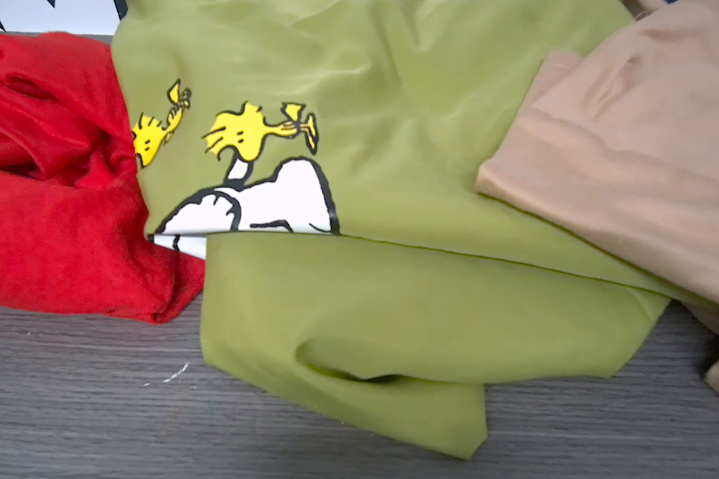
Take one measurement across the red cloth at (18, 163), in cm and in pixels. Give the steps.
True span ~ 12.6 cm
Edge pixels: (5, 305), (31, 37)
Span in pixels = sqrt((31 - 5)**2 + (305 - 37)**2) = 269 px
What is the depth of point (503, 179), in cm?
14.1
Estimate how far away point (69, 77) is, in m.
0.193
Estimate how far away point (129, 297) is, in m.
0.169
